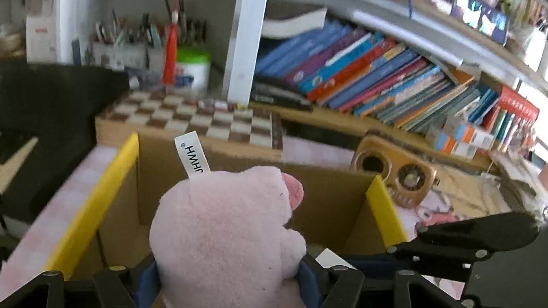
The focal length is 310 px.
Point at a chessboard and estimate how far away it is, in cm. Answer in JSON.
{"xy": [228, 127], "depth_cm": 45.6}
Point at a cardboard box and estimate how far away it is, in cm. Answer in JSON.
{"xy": [438, 139], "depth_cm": 56.9}
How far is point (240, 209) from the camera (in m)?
0.12
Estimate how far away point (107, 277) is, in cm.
9.0
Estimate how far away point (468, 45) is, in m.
0.50
